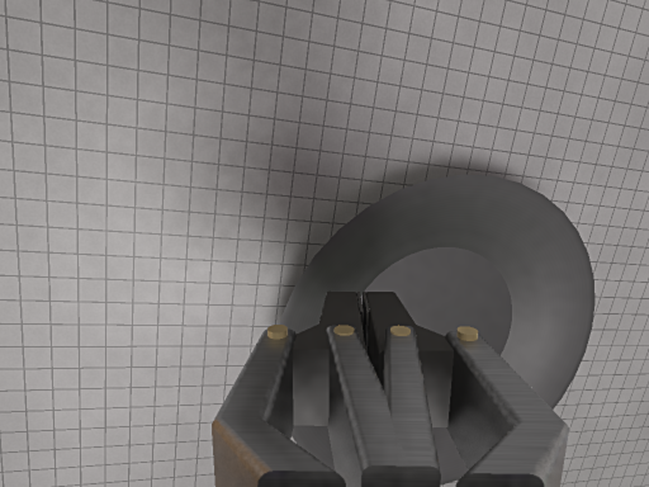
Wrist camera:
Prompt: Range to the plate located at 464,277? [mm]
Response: Around 183 mm.

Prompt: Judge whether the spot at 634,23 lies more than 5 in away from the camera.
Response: Yes.

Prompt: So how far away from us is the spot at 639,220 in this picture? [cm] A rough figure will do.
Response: Close to 20 cm.

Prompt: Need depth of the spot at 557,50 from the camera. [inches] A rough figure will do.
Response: About 7 in from the camera.

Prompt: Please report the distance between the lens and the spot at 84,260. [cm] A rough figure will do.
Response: Maybe 15 cm.

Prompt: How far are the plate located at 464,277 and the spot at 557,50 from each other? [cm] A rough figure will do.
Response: About 9 cm.

